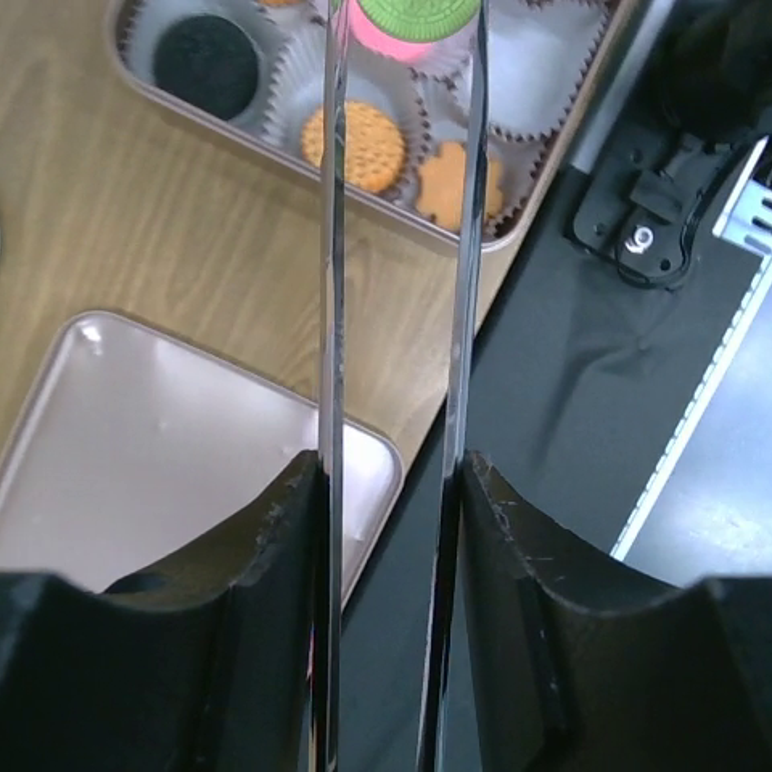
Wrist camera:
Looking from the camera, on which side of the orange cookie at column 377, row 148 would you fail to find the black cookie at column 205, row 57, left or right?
right
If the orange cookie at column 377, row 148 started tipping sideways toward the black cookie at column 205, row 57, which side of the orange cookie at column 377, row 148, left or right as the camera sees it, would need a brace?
left
